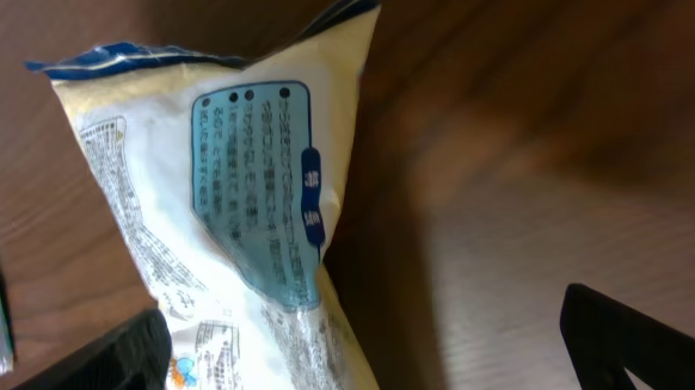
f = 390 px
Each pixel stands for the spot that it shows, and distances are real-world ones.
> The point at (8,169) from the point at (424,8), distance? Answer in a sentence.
distance from the point at (8,169) to the point at (424,8) is roughly 27.1 centimetres
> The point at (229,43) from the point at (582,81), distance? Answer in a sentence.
distance from the point at (229,43) to the point at (582,81) is roughly 14.0 centimetres
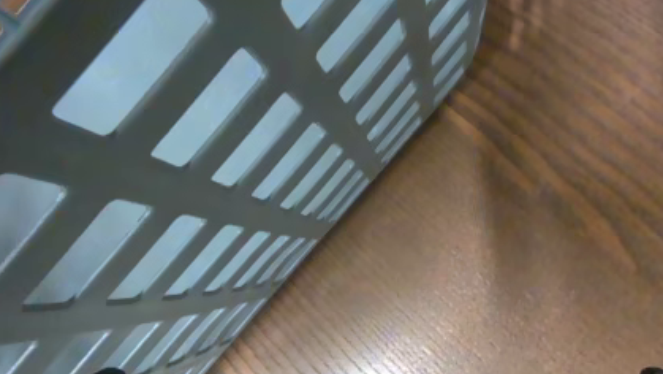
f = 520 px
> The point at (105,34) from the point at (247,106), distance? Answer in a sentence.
distance from the point at (105,34) to the point at (247,106) is roughly 3.9 centimetres
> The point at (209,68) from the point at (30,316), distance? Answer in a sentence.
distance from the point at (209,68) to the point at (30,316) is roughly 5.7 centimetres
